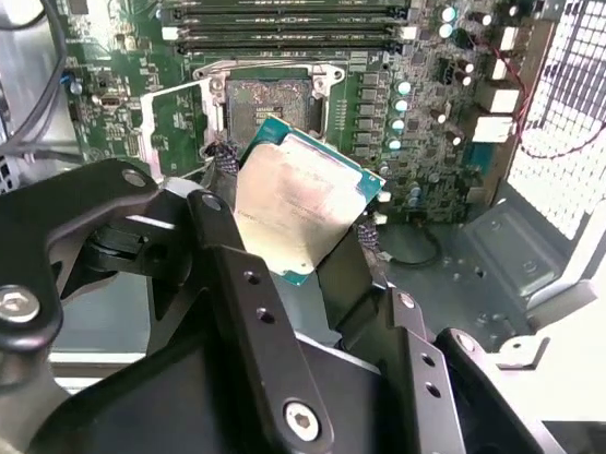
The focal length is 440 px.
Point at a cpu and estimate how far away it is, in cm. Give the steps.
Location: (306, 207)
Edges: (239, 169), (343, 234)
Size in the image = √((343 - 239)² + (234 - 169)²) = 123 px
Physical size ≈ 4.2 cm
Depth = focal length · physical size / size in the image = 440 · 4.2 / 123 = 15.0 cm
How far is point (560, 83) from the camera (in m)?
0.240
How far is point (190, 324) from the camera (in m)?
0.090
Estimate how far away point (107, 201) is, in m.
0.090
